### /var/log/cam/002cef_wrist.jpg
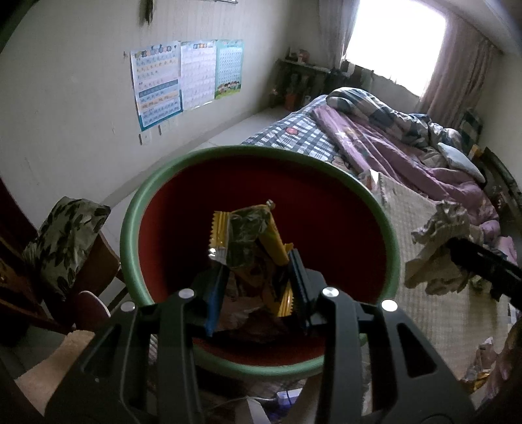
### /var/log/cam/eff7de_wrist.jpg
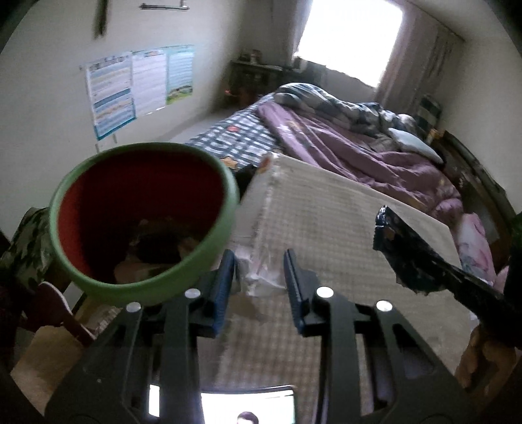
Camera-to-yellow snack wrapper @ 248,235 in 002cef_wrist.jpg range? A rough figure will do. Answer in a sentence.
The depth is 100 mm.
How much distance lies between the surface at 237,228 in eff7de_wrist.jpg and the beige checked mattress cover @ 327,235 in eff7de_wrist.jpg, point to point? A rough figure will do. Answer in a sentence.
My estimate is 132 mm.
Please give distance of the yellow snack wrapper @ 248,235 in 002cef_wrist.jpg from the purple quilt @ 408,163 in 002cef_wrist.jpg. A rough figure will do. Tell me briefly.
approx 1251 mm
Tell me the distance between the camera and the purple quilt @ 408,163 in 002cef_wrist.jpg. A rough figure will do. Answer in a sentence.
I'd say 942 mm.
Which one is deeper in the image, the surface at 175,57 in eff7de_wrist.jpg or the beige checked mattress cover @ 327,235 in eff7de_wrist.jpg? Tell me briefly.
The surface at 175,57 in eff7de_wrist.jpg.
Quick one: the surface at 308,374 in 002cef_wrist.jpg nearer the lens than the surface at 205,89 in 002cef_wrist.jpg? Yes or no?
Yes
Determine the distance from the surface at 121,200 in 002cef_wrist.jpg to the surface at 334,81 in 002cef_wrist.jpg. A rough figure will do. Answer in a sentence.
My estimate is 2643 mm.
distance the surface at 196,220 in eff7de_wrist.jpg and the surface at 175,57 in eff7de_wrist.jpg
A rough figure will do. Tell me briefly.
About 1806 mm.
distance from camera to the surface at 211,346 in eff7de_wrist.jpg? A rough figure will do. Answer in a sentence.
I'd say 157 mm.
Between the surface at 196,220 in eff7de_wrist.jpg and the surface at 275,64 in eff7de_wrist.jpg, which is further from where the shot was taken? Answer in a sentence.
That would be the surface at 275,64 in eff7de_wrist.jpg.
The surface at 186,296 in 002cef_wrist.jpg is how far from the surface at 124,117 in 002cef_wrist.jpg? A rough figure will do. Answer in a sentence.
It comes to 1346 mm.
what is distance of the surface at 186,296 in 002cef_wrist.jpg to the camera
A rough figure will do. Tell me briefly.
Approximately 74 mm.
